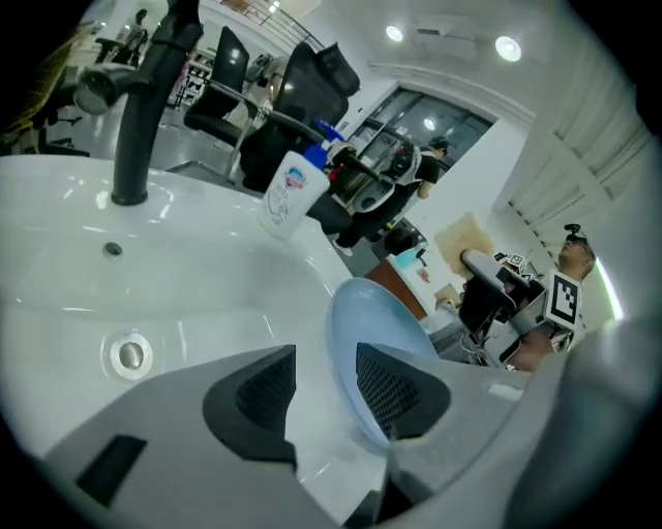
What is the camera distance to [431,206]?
8.910 feet

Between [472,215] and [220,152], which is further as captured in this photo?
[220,152]

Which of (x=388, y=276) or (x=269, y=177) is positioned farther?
(x=388, y=276)

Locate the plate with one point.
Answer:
[378, 315]

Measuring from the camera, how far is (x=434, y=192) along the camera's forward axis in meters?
2.670

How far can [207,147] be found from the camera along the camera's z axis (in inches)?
48.39

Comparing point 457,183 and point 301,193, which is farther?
point 457,183

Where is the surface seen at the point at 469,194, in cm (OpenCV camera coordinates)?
(276.9, -144.6, 233.3)

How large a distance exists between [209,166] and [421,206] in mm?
3442

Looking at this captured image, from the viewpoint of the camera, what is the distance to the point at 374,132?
12.180 feet

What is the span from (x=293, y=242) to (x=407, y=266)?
29.92 inches

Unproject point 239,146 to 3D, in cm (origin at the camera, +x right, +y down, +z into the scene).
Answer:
(-46.5, -63.0, 62.6)

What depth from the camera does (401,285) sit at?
0.799 meters

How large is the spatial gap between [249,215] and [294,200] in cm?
7.3

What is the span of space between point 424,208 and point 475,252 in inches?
131.62

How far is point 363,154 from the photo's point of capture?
393.1 centimetres

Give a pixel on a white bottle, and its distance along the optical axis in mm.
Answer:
[288, 197], 201 mm

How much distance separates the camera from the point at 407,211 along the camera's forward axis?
2953 mm

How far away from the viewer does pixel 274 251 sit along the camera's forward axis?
0.211m
